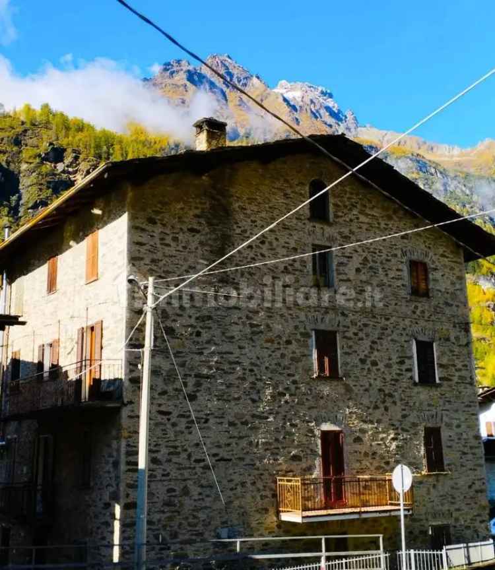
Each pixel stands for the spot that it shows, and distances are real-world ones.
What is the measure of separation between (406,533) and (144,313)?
383 inches

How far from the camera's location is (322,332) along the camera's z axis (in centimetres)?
1945

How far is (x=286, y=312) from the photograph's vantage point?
18.8 meters

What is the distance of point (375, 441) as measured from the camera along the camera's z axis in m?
19.4

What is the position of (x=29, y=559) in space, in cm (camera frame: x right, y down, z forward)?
(-611, 770, 1939)

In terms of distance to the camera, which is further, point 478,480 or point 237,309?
point 478,480

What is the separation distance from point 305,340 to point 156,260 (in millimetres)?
4850

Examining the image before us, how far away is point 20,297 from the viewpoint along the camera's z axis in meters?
22.8

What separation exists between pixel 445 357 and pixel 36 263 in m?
13.2

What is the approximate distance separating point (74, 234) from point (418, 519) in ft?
41.6

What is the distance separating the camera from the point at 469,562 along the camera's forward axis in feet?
66.3

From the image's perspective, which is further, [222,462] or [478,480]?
[478,480]

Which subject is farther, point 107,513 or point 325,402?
point 325,402

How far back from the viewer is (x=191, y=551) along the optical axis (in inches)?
620

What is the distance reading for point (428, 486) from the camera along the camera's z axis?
20000mm

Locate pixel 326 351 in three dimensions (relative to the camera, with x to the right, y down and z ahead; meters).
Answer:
(2.20, 1.85, 19.33)

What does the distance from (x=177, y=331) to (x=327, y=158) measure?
25.4 ft

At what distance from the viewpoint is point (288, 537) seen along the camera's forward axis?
1711 centimetres

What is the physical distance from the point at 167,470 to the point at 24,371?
7.79 meters

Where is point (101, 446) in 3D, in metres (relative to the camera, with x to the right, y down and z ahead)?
(-3.48, 3.84, 16.47)

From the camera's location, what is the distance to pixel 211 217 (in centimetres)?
1819
